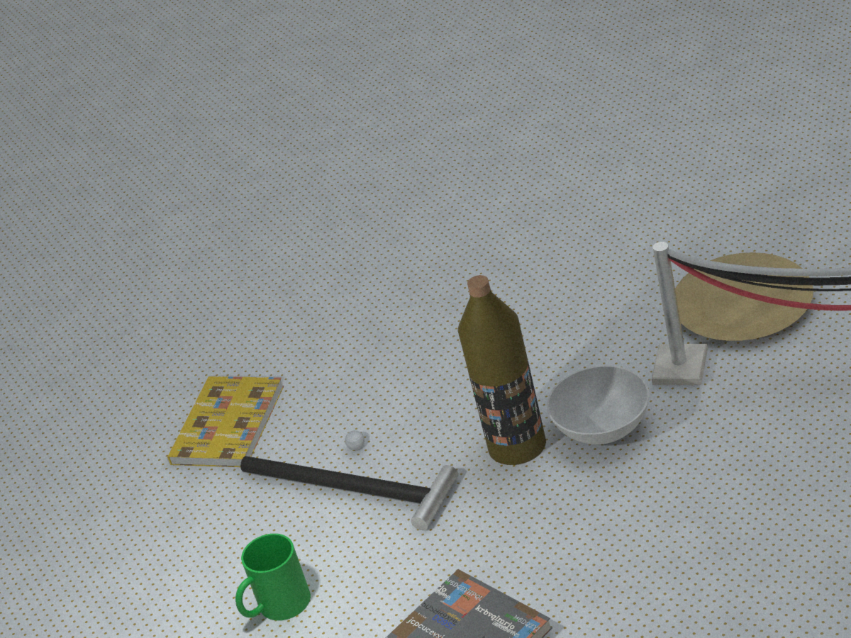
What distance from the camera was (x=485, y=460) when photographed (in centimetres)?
281.8

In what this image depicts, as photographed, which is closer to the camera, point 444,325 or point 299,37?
point 444,325

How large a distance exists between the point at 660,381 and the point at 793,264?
1.059 feet

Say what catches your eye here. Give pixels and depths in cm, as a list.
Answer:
- bottle (501, 376): 269.2 cm
- plate (735, 310): 296.1 cm

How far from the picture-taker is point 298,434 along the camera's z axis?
2953 millimetres

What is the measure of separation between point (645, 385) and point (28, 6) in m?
2.134

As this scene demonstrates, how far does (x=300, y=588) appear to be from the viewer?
8.647ft

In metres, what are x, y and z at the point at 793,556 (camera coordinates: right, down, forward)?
(0.494, 0.319, 2.542)

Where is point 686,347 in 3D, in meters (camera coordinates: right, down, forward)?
(0.398, 0.044, 2.900)

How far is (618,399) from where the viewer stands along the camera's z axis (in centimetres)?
284.3

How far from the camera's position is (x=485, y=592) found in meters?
2.582

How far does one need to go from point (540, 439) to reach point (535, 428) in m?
0.027

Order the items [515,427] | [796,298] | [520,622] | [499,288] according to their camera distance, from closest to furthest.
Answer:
[520,622] → [515,427] → [796,298] → [499,288]

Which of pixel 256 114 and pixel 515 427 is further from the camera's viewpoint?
pixel 256 114

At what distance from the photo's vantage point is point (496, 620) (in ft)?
8.323

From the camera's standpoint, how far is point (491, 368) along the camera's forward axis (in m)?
2.682

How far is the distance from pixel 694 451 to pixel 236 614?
69.6 cm

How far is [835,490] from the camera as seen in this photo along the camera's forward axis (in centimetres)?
262.2
